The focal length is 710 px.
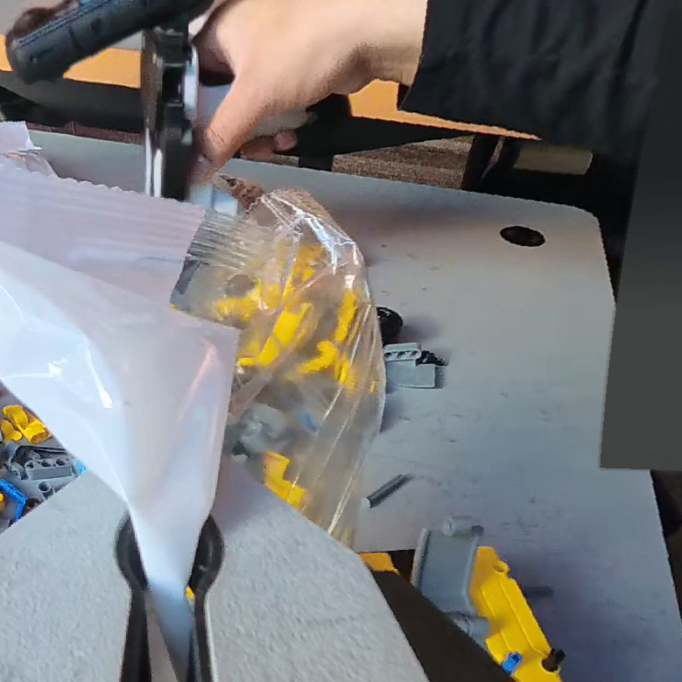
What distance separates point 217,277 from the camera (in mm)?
133

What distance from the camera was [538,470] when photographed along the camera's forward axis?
42.4 centimetres

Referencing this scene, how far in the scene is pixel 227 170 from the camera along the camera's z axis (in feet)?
2.34

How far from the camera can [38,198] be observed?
0.350 feet

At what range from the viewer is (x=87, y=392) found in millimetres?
92
